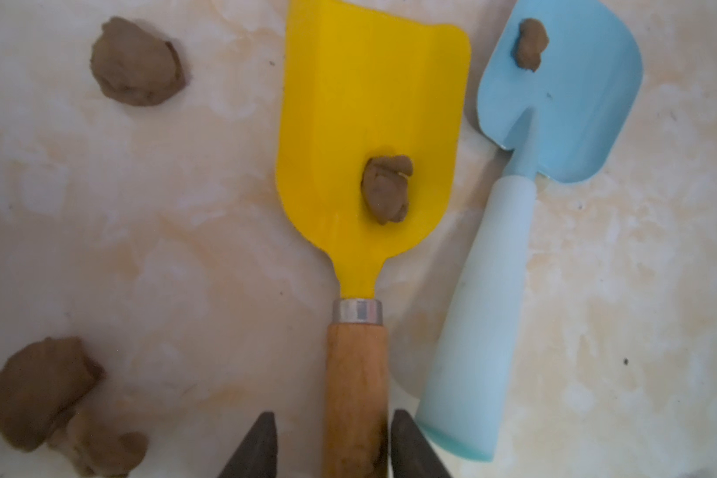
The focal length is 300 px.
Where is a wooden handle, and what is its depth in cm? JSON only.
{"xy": [355, 364], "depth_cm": 9.4}
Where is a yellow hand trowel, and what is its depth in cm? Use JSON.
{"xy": [372, 114], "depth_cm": 11.1}
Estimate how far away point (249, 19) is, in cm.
12.2
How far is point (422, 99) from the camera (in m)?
0.115
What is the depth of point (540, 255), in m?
0.142
